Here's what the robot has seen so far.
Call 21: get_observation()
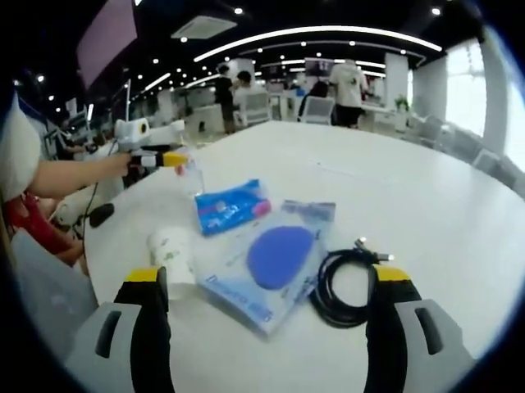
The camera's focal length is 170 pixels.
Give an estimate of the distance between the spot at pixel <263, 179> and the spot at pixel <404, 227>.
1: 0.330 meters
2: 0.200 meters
1
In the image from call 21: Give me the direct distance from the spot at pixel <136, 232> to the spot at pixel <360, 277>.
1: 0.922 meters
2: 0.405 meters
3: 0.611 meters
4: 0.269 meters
2
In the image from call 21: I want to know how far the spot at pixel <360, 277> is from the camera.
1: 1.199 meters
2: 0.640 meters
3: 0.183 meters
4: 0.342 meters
3
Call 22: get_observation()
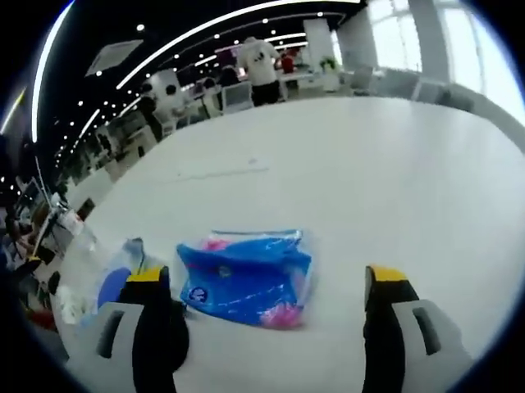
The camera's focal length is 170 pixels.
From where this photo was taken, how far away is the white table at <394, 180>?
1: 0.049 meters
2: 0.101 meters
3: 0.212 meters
3
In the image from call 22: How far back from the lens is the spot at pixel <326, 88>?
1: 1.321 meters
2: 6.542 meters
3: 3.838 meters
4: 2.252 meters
4
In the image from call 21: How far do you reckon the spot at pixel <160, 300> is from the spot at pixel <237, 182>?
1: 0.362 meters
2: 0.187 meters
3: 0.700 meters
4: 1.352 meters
1
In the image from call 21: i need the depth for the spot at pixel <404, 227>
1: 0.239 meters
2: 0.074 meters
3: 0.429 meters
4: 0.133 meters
1
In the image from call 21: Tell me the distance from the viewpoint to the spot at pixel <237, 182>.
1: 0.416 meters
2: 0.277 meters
1
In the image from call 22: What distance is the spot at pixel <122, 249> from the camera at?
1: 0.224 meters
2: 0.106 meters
1
